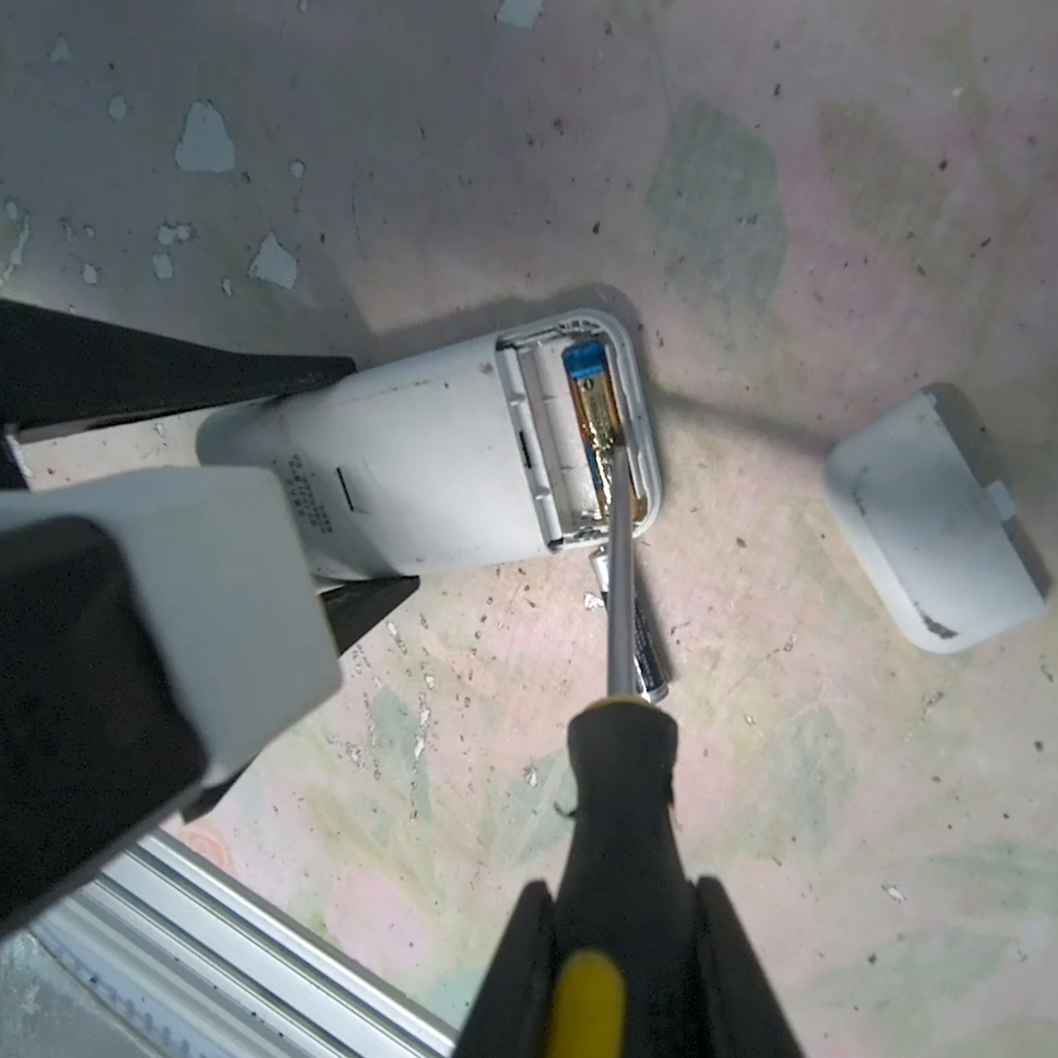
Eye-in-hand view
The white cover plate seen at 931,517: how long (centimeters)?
5.3 cm
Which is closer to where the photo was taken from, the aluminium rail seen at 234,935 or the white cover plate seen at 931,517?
The white cover plate
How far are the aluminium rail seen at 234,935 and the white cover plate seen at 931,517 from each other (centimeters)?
31.6 cm
